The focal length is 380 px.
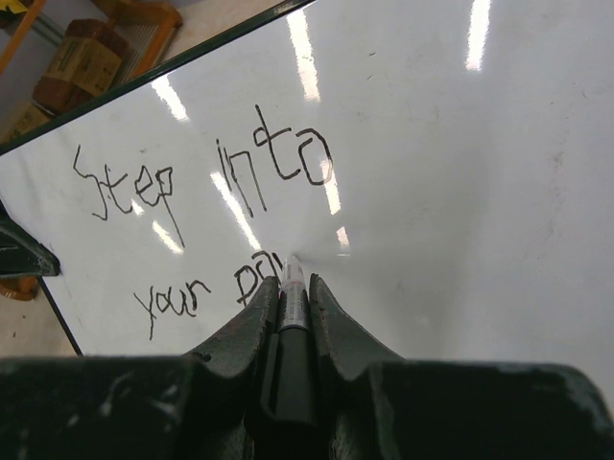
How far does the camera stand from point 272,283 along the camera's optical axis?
0.139m

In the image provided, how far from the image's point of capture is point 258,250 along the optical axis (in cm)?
23.3

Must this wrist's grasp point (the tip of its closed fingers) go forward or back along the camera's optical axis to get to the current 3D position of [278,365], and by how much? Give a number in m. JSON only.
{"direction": "back", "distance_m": 0.065}

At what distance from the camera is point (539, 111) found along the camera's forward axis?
0.164 m

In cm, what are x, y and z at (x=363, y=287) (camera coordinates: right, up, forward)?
(3.3, -3.3, 22.3)

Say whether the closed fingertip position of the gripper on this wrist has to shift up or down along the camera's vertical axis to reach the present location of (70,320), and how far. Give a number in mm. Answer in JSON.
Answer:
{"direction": "down", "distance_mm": 54}

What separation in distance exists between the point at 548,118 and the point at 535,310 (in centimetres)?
9.6

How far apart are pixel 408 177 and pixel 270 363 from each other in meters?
0.136

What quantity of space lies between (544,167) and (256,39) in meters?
0.153

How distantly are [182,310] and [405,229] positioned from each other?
0.169m

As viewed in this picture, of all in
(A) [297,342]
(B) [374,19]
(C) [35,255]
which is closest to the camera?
(A) [297,342]

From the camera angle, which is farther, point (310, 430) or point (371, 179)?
point (371, 179)

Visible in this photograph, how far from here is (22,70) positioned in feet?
2.004

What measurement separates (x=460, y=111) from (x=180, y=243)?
0.607 ft

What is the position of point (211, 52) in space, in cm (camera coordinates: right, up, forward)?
(-5.2, 9.8, 20.2)

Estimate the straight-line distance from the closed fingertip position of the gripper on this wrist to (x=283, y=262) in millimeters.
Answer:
82

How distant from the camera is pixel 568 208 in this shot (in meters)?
0.176

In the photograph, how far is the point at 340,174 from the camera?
201mm

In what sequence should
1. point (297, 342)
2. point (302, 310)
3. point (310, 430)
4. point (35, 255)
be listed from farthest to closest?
1. point (35, 255)
2. point (302, 310)
3. point (297, 342)
4. point (310, 430)

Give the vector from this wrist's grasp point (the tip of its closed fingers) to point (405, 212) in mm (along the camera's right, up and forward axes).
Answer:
(55, 31, 47)

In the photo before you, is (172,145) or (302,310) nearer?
(302,310)

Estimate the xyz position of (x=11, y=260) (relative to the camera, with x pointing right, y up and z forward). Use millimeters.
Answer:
(-236, -22, 297)

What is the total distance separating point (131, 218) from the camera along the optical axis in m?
0.257

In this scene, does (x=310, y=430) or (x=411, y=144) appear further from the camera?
(x=411, y=144)

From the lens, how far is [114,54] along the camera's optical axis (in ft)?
1.934

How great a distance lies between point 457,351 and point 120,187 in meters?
0.236

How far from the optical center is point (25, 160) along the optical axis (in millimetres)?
272
